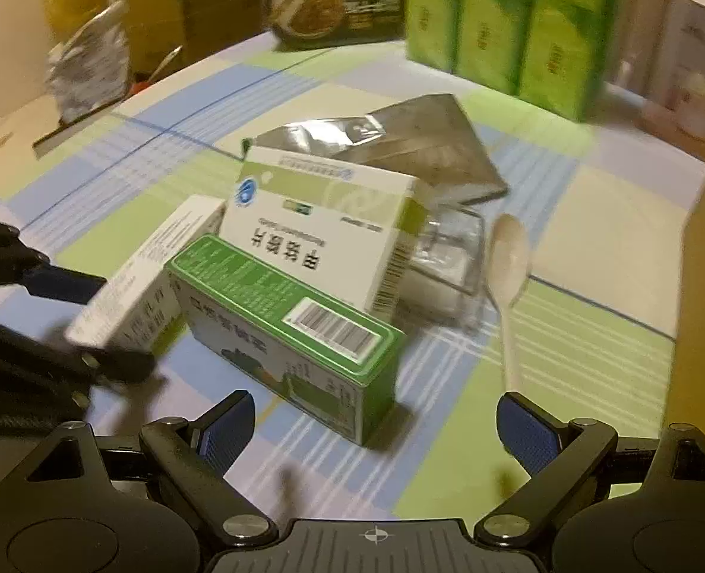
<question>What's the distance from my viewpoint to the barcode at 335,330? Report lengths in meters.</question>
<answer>Estimated at 0.172 meters.</answer>
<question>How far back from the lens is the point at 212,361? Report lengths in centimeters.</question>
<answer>It's roughly 22.8 centimeters from the lens.</answer>
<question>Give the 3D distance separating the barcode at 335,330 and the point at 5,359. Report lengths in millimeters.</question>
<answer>Somewhere around 129 millimeters.</answer>
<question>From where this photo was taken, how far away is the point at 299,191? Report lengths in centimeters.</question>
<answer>Roughly 22.8 centimeters from the viewpoint.</answer>
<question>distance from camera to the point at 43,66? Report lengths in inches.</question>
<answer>48.5 inches, roughly.</answer>
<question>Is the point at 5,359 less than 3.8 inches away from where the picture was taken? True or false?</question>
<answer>False.</answer>
